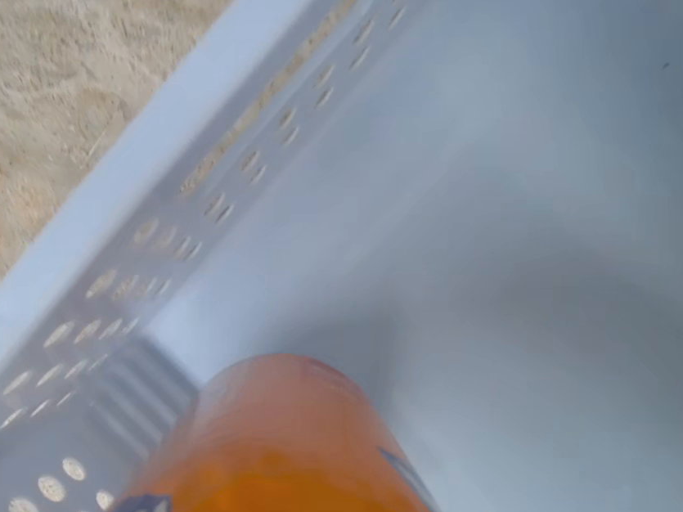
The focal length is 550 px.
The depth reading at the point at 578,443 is 19.5 cm.
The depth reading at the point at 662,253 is 19.8 cm.
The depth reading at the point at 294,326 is 18.9 cm.
